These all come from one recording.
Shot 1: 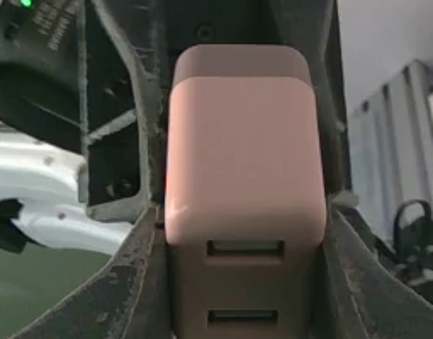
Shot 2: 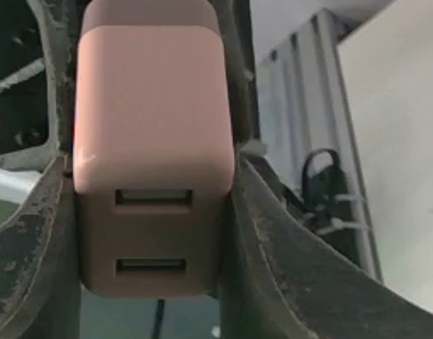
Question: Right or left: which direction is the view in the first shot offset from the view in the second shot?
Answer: left

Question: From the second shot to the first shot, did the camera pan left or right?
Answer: left

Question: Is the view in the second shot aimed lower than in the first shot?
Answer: yes

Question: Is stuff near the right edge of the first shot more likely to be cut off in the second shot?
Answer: no

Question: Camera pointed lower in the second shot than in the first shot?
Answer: yes

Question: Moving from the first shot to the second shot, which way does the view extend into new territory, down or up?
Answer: down

